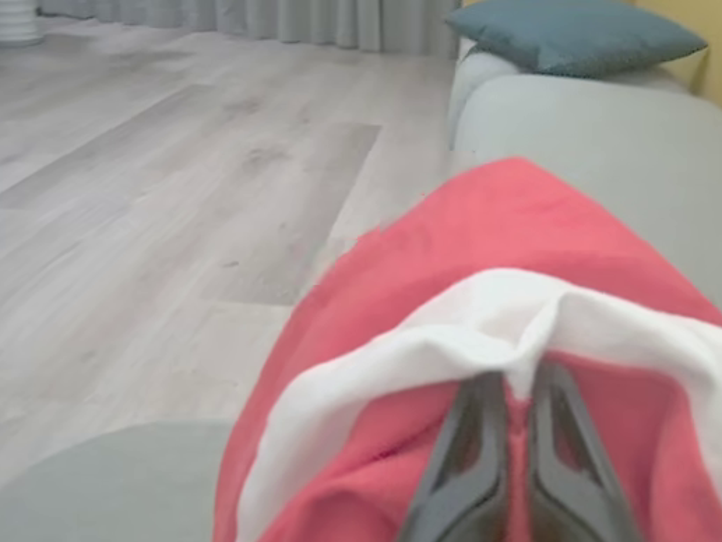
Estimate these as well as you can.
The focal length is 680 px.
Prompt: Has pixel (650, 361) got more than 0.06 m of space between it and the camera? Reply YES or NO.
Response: YES.

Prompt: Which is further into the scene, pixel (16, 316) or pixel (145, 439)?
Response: Pixel (16, 316).

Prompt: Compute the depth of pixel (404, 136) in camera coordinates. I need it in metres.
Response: 2.24 m.

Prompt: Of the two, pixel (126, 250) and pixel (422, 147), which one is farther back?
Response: Pixel (422, 147).

